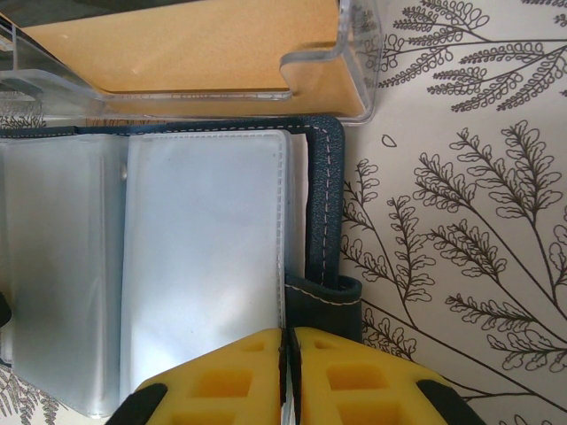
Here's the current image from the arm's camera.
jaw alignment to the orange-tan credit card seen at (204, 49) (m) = 0.019 to the left, then 0.072 up
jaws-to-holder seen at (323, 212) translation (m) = 0.008 to the right, then 0.034 up, then 0.010 forward
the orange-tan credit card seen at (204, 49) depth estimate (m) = 0.077
